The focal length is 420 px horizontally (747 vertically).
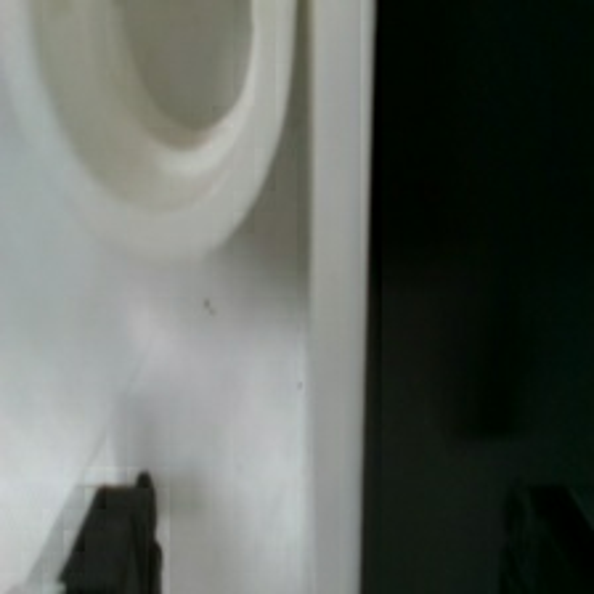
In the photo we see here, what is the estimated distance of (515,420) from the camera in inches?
3.29

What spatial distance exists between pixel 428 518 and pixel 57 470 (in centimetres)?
8.3

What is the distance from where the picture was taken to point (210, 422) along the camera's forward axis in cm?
9.0

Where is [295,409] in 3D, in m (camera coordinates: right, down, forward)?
(-0.001, 0.014, 0.089)

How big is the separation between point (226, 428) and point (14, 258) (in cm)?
4.5

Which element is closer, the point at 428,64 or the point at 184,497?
the point at 428,64

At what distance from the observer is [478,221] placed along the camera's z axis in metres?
0.073

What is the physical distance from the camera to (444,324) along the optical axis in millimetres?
81

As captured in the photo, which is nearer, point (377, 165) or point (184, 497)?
point (377, 165)

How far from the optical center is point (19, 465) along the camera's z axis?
0.090 metres

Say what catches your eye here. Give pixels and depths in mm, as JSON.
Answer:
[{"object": "round socket", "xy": [186, 107], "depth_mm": 75}]

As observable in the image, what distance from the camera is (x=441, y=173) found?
0.233 feet

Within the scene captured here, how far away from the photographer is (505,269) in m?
0.075

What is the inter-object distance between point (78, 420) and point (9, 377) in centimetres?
1.4

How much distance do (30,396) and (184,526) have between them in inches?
1.39

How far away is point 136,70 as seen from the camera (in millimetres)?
74

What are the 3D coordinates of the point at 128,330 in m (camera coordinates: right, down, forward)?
(-0.034, 0.004, 0.084)
